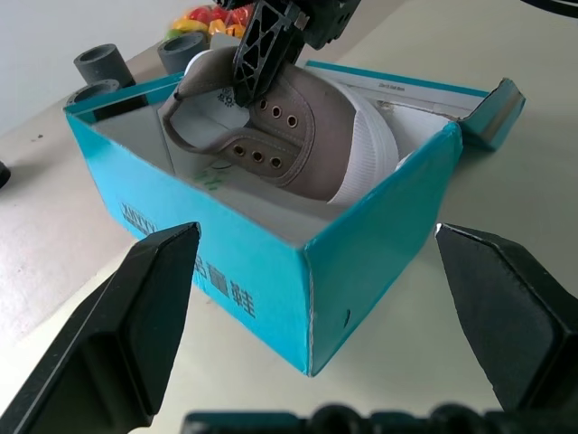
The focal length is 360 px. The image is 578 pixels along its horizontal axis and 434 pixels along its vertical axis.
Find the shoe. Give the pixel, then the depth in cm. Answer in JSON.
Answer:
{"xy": [307, 136], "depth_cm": 21.1}

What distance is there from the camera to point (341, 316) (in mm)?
164

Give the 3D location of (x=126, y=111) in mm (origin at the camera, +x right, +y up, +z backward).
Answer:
(-110, 72, -239)

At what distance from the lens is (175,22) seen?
1.750ft

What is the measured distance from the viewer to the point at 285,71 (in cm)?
20.9

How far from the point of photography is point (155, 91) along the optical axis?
0.803 feet

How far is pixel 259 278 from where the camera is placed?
0.150 metres

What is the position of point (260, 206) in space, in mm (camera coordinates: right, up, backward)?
(-21, 9, -262)

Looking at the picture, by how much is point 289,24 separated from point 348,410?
18.8 cm

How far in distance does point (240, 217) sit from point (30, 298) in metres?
0.232

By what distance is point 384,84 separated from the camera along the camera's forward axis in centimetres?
31.6

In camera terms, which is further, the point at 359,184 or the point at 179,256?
the point at 359,184

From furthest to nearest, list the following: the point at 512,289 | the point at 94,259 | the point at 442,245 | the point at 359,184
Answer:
1. the point at 94,259
2. the point at 359,184
3. the point at 442,245
4. the point at 512,289

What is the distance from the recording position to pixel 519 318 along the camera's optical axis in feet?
0.222

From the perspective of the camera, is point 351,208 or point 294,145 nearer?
point 351,208

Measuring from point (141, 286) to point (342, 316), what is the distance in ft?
0.386

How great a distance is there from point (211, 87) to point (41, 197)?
0.254m

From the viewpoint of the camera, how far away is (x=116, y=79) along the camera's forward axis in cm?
43.7
